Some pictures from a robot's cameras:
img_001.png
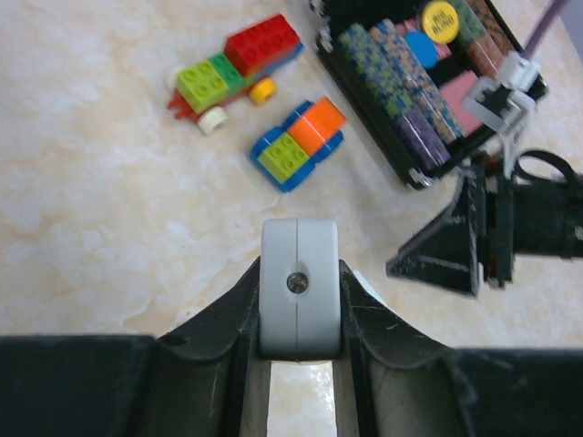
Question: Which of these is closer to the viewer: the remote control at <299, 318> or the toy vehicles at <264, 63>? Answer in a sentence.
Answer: The remote control is the nearer one.

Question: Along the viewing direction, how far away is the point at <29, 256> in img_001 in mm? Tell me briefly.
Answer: About 295 millimeters from the camera.

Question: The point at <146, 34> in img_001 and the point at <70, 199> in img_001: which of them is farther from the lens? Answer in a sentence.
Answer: I'd go with the point at <146, 34> in img_001.

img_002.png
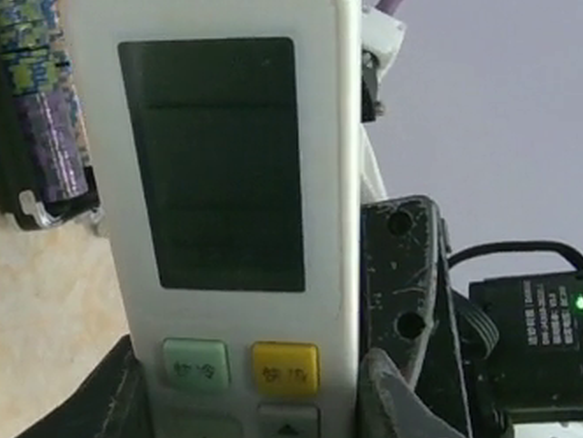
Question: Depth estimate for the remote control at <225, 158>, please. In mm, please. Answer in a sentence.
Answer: I'd say 98 millimeters.

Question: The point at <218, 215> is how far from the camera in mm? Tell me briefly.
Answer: Maybe 103 millimeters.

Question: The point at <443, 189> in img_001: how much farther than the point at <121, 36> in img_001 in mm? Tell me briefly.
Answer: Roughly 100 millimeters farther from the camera.

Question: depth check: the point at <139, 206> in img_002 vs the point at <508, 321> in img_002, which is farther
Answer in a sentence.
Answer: The point at <508, 321> in img_002 is further.

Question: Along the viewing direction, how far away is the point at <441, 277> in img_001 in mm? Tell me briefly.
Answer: 319 millimeters or so.

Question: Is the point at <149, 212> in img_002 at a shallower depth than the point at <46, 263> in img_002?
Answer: Yes.

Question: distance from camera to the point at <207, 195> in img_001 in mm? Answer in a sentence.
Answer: The camera is 358 millimeters from the point at <207, 195> in img_001.

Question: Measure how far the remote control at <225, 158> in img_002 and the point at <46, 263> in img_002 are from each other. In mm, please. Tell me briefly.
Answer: Roughly 444 millimeters in a straight line.

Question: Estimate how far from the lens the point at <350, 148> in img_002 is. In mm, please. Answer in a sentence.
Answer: I'd say 97 millimeters.

